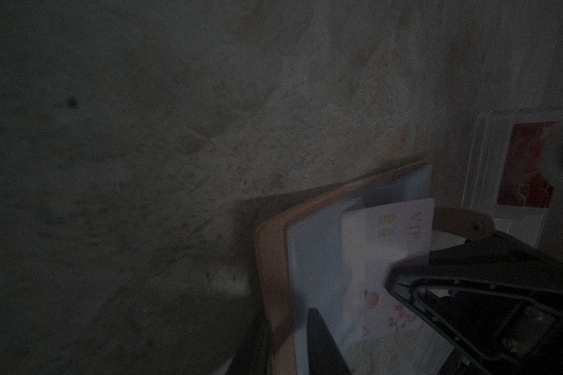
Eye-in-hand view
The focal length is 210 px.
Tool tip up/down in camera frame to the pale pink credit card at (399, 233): Up.
